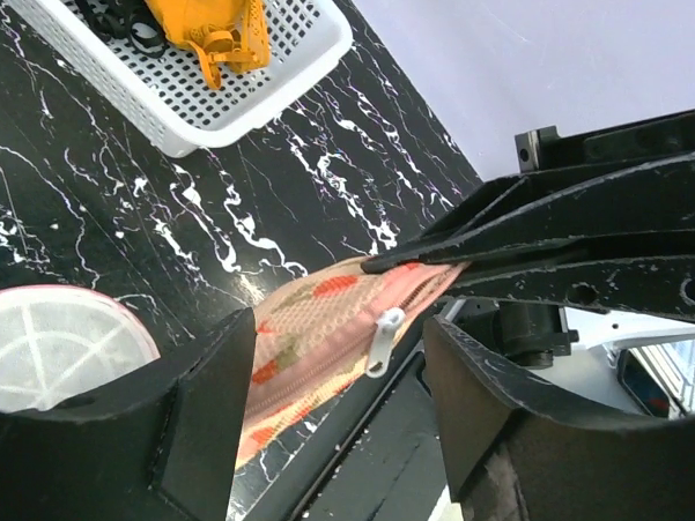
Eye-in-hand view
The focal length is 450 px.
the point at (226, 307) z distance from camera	427 millimeters
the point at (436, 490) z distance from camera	488 millimeters
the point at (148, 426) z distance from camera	70 millimeters
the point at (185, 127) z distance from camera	345 millimeters
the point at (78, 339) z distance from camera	344 millimeters
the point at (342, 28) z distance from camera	487 millimeters
